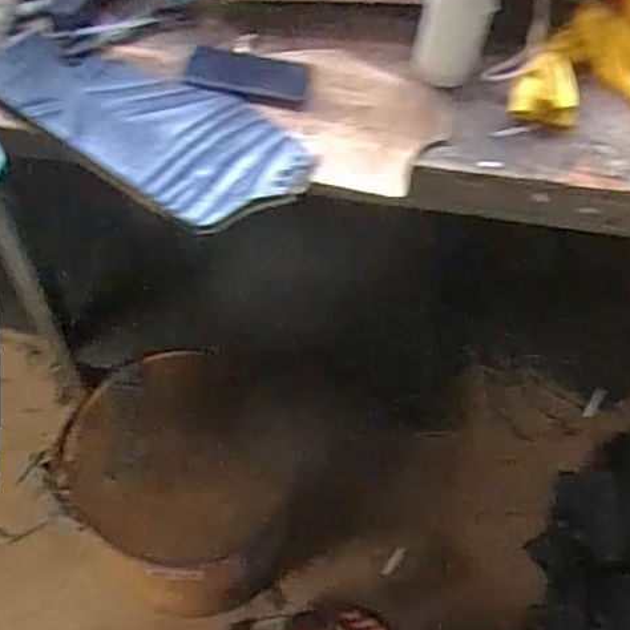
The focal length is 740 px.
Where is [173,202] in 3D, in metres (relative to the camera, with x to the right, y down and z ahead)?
(-0.153, -0.121, 0.804)

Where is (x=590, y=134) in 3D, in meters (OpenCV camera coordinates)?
(0.345, -0.225, 0.929)

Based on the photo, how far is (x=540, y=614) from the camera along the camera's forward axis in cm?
134.4

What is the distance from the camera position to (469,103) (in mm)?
960

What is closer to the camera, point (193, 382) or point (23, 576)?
point (193, 382)

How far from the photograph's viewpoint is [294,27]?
1.025 m

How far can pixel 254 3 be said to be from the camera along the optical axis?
1.017 meters

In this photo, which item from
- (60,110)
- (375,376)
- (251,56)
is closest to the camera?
(60,110)

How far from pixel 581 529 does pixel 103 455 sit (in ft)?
2.968

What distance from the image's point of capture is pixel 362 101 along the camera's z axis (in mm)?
933

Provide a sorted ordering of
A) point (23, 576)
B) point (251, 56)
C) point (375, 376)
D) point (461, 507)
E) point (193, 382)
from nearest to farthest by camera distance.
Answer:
point (251, 56) → point (193, 382) → point (23, 576) → point (461, 507) → point (375, 376)

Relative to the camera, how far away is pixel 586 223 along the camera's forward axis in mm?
962

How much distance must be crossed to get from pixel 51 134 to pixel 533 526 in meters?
1.123

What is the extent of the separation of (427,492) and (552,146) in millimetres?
824

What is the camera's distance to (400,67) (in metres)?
0.979

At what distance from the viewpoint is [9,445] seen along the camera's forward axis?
4.803 feet

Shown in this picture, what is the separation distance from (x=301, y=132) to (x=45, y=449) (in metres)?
0.908

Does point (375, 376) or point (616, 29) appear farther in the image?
point (375, 376)

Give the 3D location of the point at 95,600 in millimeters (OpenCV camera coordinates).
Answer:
(-400, 518, 1340)

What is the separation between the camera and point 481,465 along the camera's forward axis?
153.0 centimetres

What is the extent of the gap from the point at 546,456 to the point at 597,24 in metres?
0.844

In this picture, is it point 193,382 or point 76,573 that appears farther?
point 76,573

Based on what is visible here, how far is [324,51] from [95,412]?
25.12 inches
